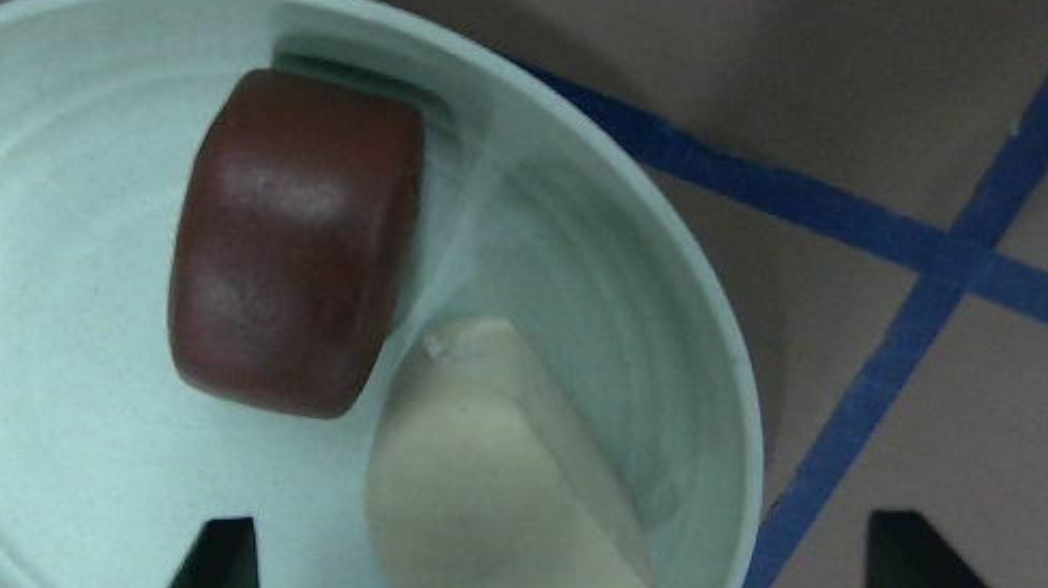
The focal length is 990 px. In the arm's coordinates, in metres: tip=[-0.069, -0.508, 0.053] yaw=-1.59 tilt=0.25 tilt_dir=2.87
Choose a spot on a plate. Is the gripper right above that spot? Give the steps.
Plate: pixel (7, 468)
Going straight down, the gripper lands at: (554, 475)
Offset right in the picture ≈ -0.122 m
Offset up in the picture ≈ -0.026 m
Picture right, in the arm's axes = (cos(yaw), sin(yaw)) = (cos(-1.59), sin(-1.59)) = (-0.019, -1.000)
Picture up, in the arm's axes = (-sin(yaw), cos(yaw)) = (1.000, -0.019)
Move = offset right × picture right + offset up × picture up = -0.122 × (-0.019, -1.000) + (-0.026) × (1.000, -0.019) = (-0.024, 0.122) m
Goal = tip + move = (-0.069, -0.508) + (-0.024, 0.122) = (-0.093, -0.386) m
Length of the move = √((-0.024)² + 0.122²) = 0.124 m
Lined up (within 0.02 m)? 0.124 ≥ 0.02, so no
